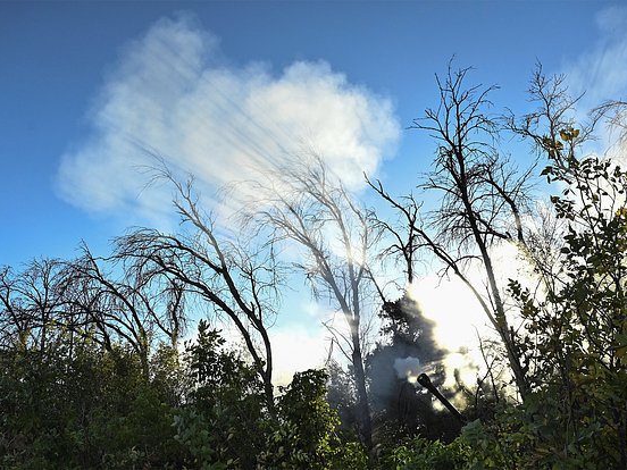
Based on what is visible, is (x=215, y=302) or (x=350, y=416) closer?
(x=215, y=302)

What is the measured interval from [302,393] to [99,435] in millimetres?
3122

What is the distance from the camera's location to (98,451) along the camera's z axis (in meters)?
6.29

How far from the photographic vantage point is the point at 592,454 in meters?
1.95

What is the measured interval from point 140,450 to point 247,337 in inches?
239

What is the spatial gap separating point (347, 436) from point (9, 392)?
4363mm

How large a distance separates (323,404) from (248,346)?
26.9 feet

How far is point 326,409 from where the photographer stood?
5211mm

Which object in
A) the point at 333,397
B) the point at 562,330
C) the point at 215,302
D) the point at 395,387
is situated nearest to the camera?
the point at 562,330

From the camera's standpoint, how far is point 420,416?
1407 cm

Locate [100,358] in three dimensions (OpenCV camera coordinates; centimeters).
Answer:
(-387, 224, 845)

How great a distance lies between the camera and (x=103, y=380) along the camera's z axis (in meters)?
8.21

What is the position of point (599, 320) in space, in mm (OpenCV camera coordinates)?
(1626, 488, 2646)

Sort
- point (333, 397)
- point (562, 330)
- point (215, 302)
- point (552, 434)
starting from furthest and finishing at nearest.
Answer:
1. point (333, 397)
2. point (215, 302)
3. point (562, 330)
4. point (552, 434)

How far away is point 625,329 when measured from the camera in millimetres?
1799

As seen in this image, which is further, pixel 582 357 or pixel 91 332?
pixel 91 332

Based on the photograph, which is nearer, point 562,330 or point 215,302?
point 562,330

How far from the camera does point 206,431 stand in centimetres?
387

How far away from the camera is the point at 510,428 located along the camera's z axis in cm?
406

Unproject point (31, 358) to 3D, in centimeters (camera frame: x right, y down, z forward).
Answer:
(-359, 157, 591)

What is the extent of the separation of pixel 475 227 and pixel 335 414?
11.8ft

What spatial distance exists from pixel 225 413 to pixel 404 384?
10.9 meters

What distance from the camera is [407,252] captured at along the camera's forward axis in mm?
12156
